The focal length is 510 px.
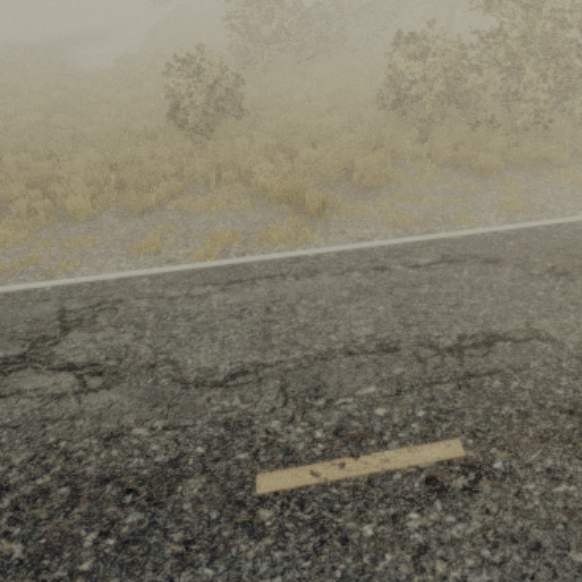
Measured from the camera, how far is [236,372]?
5525 millimetres

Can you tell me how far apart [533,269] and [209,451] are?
14.9 feet

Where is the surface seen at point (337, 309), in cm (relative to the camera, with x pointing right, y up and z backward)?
(59, -18, -621)

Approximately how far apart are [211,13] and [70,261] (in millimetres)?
29752

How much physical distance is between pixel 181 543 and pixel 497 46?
9.76 metres

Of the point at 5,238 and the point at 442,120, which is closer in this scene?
the point at 5,238

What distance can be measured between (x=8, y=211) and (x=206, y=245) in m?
4.48

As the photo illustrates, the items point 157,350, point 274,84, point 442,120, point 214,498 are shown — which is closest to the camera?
point 214,498

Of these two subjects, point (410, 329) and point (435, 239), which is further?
point (435, 239)

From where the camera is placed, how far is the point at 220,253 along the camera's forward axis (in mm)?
7901

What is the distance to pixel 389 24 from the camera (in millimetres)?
23904

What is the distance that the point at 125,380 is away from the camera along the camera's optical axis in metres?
5.62

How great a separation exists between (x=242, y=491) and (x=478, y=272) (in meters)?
3.97

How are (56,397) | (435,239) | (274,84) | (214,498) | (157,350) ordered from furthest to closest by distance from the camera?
1. (274,84)
2. (435,239)
3. (157,350)
4. (56,397)
5. (214,498)

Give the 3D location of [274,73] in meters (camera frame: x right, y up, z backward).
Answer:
(-0.52, 7.02, -15.55)

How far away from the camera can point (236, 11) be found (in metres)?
17.0

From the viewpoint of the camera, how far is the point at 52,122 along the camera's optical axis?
13.7 meters

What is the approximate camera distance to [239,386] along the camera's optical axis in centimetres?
536

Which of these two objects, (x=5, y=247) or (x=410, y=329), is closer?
(x=410, y=329)

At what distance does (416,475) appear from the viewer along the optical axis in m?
4.34

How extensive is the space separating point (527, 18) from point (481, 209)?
4243mm

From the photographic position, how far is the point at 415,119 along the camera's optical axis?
37.2ft

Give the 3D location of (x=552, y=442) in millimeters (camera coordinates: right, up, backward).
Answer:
(2275, -1280, -4395)
